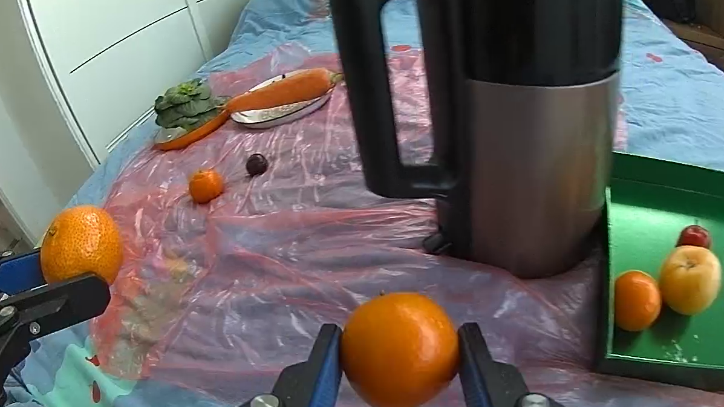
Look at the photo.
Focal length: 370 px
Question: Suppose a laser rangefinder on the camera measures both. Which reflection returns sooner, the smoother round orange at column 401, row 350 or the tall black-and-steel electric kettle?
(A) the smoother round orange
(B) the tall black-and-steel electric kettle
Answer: A

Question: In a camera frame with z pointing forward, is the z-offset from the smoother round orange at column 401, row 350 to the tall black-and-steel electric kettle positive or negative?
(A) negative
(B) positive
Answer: B

